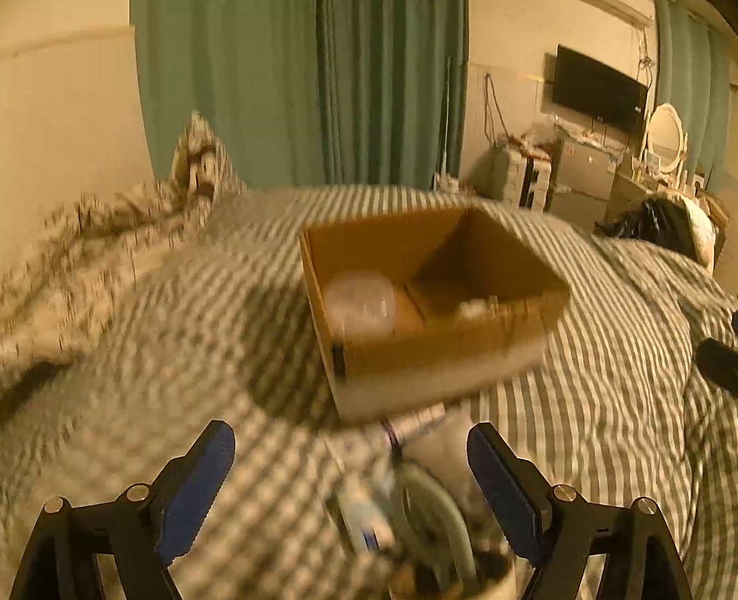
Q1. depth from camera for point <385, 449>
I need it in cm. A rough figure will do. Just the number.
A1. 27

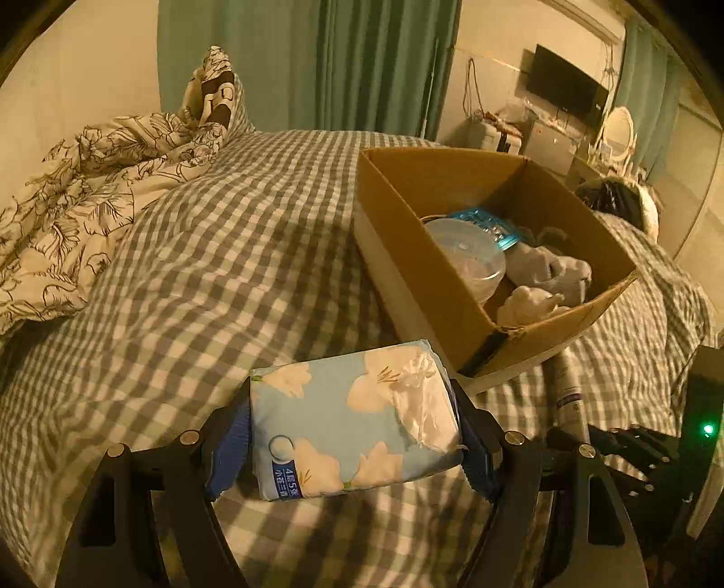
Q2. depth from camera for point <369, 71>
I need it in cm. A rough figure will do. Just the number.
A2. 146

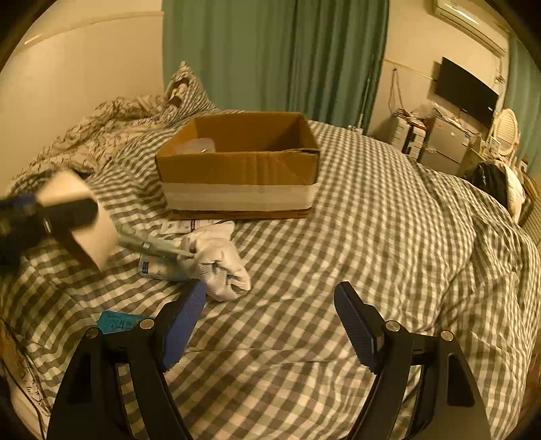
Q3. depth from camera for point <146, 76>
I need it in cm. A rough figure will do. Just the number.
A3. 57

